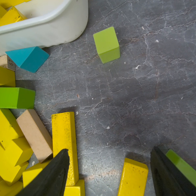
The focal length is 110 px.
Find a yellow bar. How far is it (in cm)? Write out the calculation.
Pixel: (133, 178)
Opposite edges: (121, 176), (146, 181)
Apparent size = sqrt((146 - 121)^2 + (181 - 176)^2) = 25 px
Actual size: about 3.0 cm
Distance = focal length * actual size / apparent size = 110 * 3.0 / 25 = 13.2 cm
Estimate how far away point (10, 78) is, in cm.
19.1
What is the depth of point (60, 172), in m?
0.08
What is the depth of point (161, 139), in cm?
14.9
